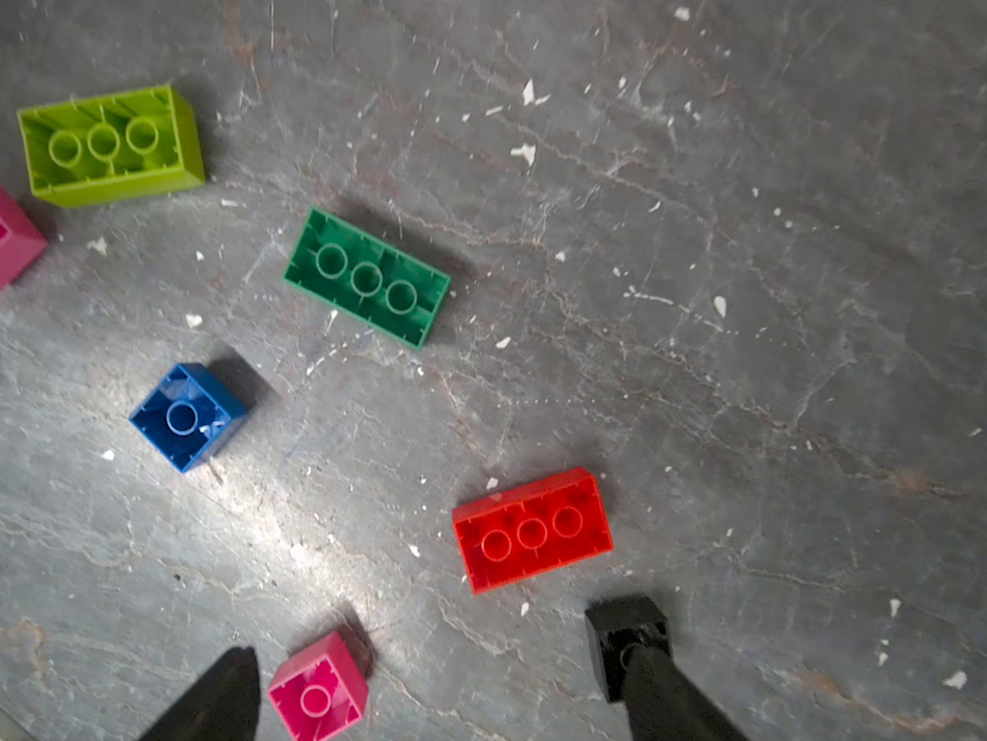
**Question:** would 5.4 cm of forward travel leave the gripper short of the blue square brick @ <187, 418>
Return a boolean.
**Answer:** true

**Question:** What's the left-right and up-down distance between where the gripper is pointing and the longer lime green oblong brick @ <109, 147>? Give it in cm. Round it. Use a full sentence.
**Answer:** For the TCP to aim directly at the longer lime green oblong brick @ <109, 147>, the required in-plane correction is 15 cm left and 8 cm up.

**Question:** Robot self-check: advance 10 cm in gripper direction; still short of the longer lime green oblong brick @ <109, 147>? Return a boolean.
**Answer:** true

**Question:** Side offset from my fingertips to the blue square brick @ <187, 418>? Give it in cm. Round it. Use a full sentence.
**Answer:** The left/right gap between the gripper fingers and the blue square brick @ <187, 418> measures 12 cm left.

